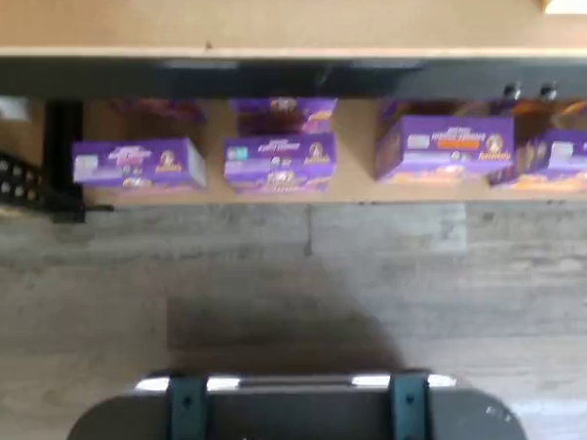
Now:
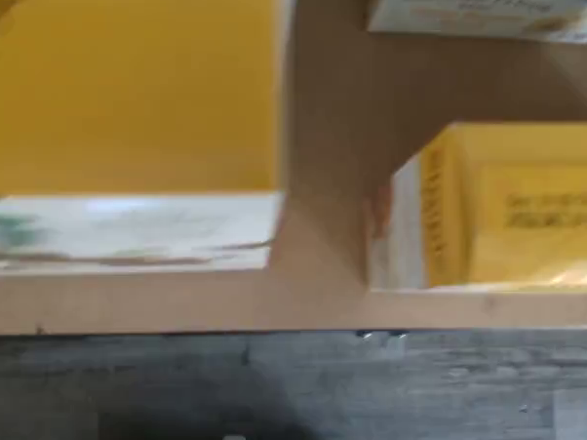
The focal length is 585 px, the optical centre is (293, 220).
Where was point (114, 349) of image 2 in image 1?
[179, 238]
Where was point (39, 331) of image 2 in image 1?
[208, 48]
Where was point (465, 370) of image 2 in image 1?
[529, 263]
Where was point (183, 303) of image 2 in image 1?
[350, 27]
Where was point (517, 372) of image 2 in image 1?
[581, 265]
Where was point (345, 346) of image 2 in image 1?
[407, 239]
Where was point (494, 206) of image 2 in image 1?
out of view
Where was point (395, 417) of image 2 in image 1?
[456, 307]
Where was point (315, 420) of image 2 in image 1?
[376, 309]
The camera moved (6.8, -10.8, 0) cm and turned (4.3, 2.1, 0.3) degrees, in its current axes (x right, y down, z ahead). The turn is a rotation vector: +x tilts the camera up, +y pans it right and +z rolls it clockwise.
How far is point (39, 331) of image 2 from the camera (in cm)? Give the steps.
In image 1: (208, 48)
Lens distortion: small
Corrected for the turn = (208, 48) rotated by (-4.3, -2.1, -0.3) degrees = (187, 94)
Shift in y = 94 - 331 = -237 px
Pixels from centre = 94 - 220 = -126 px
Depth = (focal length × move down - pixels from centre × move ahead) / shift = (585 × (-10.8) - (-126) × 0) / (-237) = (-6318 - 0) / (-237) = -6318 / (-237) = 26.7 cm
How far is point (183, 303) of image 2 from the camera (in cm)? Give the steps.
In image 1: (350, 27)
Lens distortion: small
Corrected for the turn = (350, 27) rotated by (-4.3, -2.1, -0.3) degrees = (327, 75)
Shift in y = 75 - 303 = -228 px
Pixels from centre = 75 - 220 = -145 px
Depth = (focal length × move down - pixels from centre × move ahead) / shift = (585 × (-10.8) - (-145) × 0) / (-228) = (-6318 - 0) / (-228) = -6318 / (-228) = 27.7 cm
